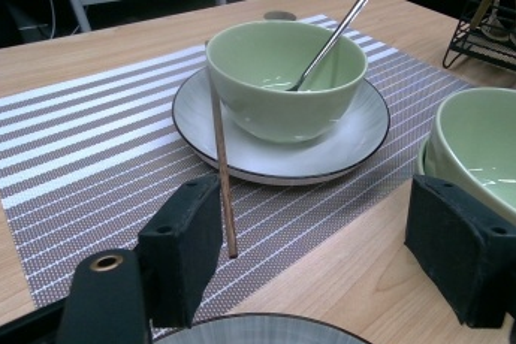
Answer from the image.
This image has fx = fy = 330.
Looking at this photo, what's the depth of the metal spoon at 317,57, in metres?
0.277 m
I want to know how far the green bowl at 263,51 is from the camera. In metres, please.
0.292 m
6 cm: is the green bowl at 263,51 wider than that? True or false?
true
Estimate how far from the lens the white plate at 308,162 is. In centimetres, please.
26.0 cm
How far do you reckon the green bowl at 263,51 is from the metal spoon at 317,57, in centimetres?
5.1 cm
